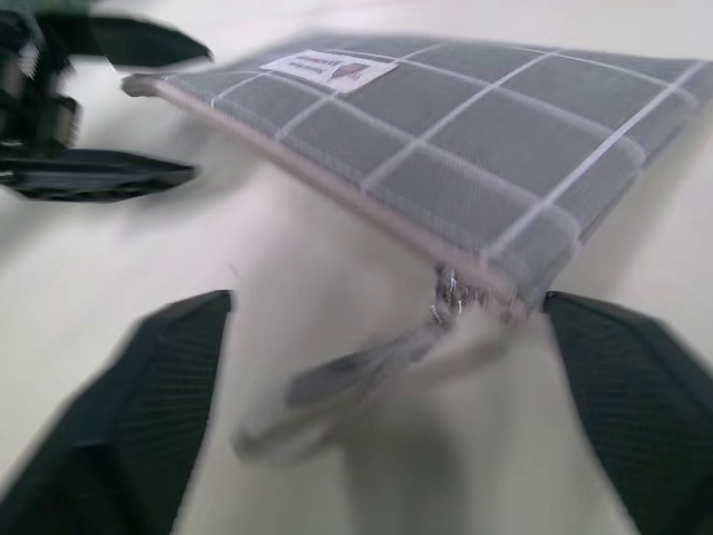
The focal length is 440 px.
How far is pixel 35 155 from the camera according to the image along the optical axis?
184 millimetres

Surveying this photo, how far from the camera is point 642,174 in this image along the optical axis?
0.112 meters

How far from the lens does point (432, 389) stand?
114 millimetres

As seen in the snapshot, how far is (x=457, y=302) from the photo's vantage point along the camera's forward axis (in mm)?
121

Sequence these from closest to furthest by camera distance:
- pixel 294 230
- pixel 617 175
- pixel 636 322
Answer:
pixel 636 322, pixel 617 175, pixel 294 230

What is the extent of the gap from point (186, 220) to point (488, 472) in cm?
15.8

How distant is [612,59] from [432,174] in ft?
0.305

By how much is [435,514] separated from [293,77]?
147 mm

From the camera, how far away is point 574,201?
4.00 inches

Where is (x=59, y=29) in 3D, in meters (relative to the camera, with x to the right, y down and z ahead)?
(-0.135, -0.110, 0.201)

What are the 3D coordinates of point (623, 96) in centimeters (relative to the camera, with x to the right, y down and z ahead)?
(8.2, -5.2, 13.1)

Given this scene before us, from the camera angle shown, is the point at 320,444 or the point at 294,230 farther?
the point at 294,230

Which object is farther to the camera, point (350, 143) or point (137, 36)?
point (137, 36)

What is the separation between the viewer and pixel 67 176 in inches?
7.34

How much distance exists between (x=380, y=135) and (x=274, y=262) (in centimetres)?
6.2

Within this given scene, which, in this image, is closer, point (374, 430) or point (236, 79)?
point (374, 430)

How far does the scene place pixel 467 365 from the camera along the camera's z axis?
4.47 inches

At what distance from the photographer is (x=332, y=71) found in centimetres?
16.3

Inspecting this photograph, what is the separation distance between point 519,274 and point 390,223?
3.1 cm

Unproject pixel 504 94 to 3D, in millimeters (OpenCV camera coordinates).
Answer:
(49, -55, 138)

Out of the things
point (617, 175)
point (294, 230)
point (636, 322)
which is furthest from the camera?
point (294, 230)

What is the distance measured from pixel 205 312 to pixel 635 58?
163mm

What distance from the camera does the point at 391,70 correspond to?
159 millimetres
